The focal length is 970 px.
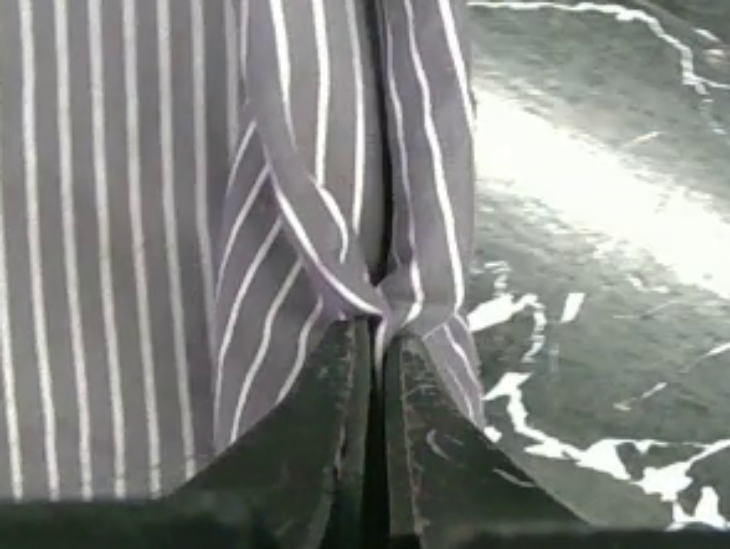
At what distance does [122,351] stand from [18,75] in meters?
0.056

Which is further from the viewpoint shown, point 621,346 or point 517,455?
point 621,346

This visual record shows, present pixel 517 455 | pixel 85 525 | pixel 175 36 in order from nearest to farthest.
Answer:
pixel 85 525, pixel 517 455, pixel 175 36

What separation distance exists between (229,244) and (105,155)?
32mm

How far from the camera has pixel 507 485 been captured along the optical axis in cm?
8.9

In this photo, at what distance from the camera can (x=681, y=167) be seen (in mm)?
188

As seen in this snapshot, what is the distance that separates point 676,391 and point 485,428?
10.0 centimetres

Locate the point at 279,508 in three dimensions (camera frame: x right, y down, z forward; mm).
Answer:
(-7, 20, 83)

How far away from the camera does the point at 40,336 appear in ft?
0.619

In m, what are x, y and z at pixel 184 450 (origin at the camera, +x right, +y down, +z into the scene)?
(-0.035, 0.034, 0.190)

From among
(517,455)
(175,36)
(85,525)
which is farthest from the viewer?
(175,36)

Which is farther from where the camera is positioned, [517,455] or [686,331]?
[686,331]

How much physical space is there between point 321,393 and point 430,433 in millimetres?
18

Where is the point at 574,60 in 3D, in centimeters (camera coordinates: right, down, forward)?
(4.1, -4.2, 18.6)

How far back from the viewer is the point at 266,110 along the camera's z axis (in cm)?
15.0

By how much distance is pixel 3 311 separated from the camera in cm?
18.9

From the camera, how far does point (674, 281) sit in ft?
0.622

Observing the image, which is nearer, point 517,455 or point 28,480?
point 517,455

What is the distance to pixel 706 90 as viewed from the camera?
187 millimetres

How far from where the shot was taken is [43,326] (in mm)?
189

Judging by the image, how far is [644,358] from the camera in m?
0.191

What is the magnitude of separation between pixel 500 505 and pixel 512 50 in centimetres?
12.1

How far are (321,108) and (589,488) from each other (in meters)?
0.079
